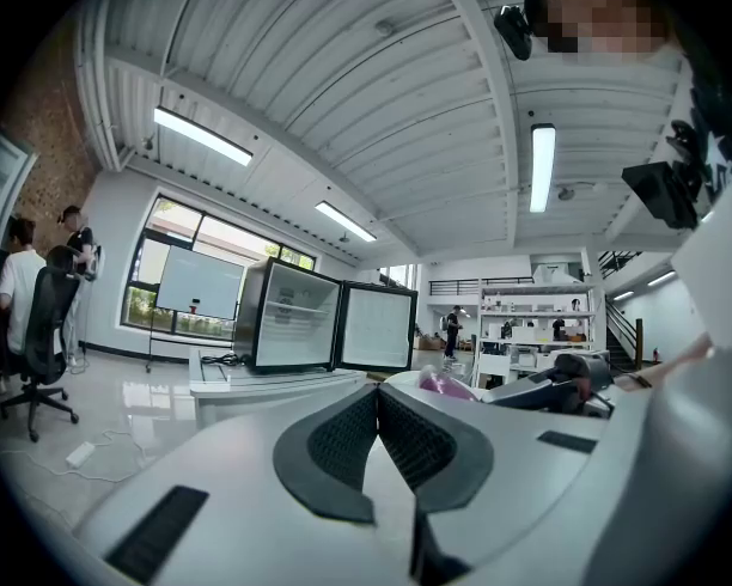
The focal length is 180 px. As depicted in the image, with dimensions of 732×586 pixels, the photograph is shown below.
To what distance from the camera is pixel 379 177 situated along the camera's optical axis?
84.07 inches

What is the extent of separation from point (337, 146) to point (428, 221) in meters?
1.909

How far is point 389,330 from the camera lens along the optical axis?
94.7cm

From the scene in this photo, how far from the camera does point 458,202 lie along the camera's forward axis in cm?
230.6

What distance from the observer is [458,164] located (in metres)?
1.678

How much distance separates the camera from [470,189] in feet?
6.589

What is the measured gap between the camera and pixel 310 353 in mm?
1002

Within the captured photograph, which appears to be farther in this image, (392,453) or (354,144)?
(354,144)

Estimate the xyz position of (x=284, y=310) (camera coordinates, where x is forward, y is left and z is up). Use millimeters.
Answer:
(944, 449, -94)

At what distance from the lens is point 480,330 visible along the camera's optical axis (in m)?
2.534

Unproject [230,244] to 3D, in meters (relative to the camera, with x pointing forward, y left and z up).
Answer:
(2.985, 2.612, 0.938)

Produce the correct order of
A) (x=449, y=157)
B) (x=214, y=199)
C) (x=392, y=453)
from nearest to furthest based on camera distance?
1. (x=392, y=453)
2. (x=449, y=157)
3. (x=214, y=199)

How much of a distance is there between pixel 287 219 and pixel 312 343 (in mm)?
3220

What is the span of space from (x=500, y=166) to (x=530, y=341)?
249.8 centimetres

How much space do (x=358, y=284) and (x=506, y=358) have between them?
195.3cm

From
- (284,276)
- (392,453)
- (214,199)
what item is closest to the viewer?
(392,453)

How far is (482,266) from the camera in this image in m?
4.126

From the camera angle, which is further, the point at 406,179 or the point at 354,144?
the point at 406,179

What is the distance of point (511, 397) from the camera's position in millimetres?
141

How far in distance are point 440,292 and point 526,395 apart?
4.751 metres

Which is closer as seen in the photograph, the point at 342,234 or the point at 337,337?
the point at 337,337

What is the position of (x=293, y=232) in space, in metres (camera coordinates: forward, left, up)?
(3.582, 1.523, 1.273)

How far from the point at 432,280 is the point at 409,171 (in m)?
3.244
